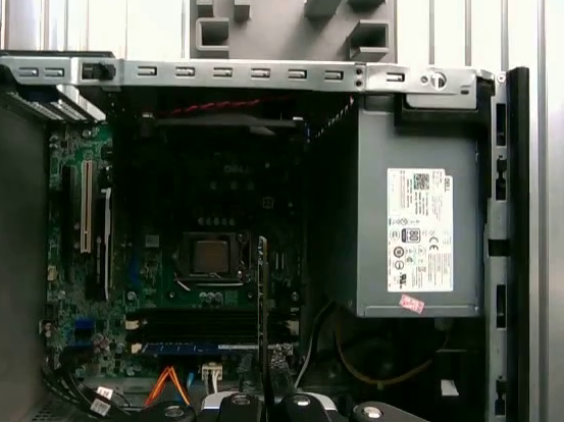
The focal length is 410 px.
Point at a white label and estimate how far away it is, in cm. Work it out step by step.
Position in the image: (420, 211)
Edge pixels: (420, 169), (420, 291)
Size in the image = 291 - 169 = 122 px
Actual size: about 7.6 cm
Depth = focal length * actual size / size in the image = 410 * 7.6 / 122 = 25.5 cm
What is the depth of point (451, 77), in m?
0.242
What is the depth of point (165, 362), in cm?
37.2
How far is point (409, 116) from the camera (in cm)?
24.6
